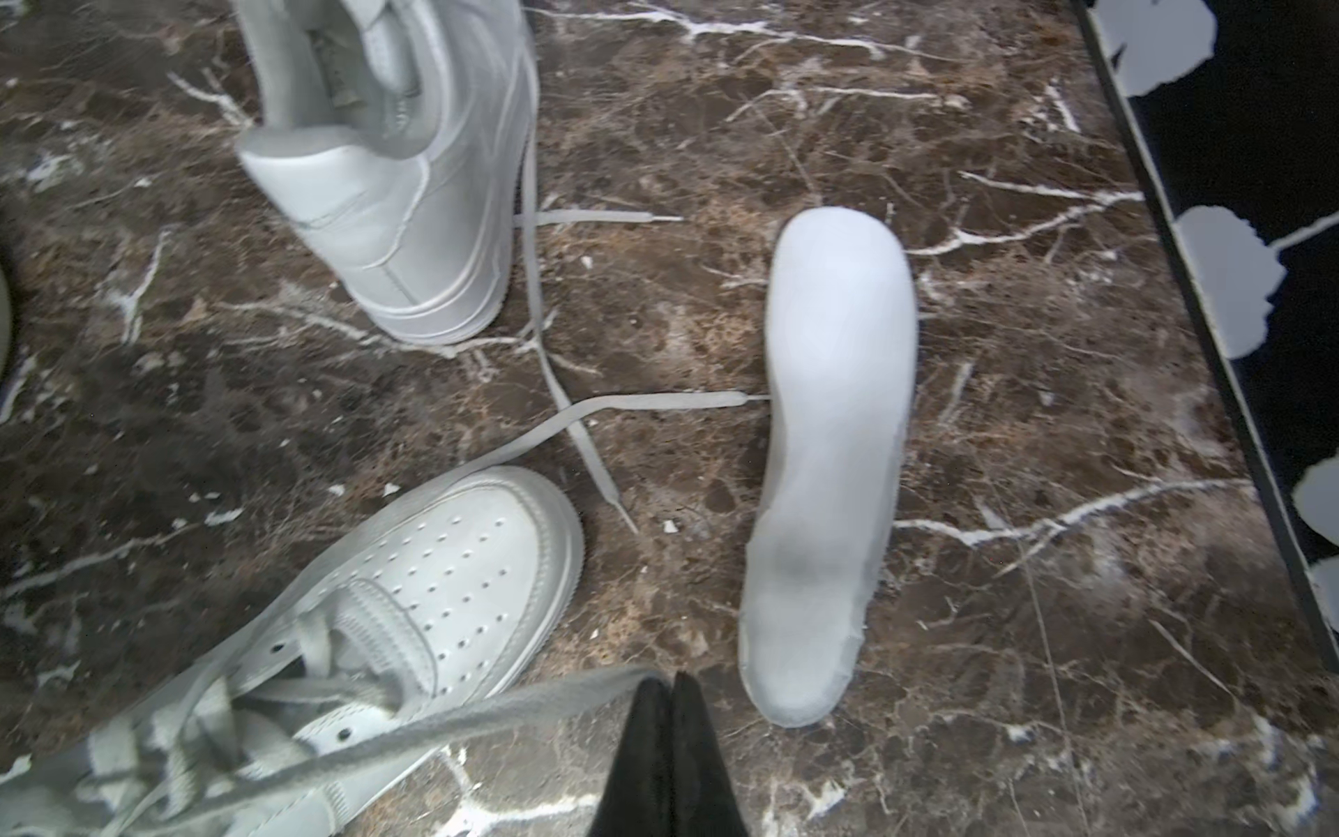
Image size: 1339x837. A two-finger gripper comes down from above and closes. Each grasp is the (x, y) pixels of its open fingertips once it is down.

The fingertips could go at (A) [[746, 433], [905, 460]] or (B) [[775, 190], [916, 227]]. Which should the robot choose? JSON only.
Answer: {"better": "A", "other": "slips"}

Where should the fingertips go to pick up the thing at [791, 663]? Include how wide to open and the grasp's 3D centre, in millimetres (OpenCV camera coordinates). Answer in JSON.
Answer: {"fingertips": [[742, 415], [909, 449]], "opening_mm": 90, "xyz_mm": [87, 1, 251]}

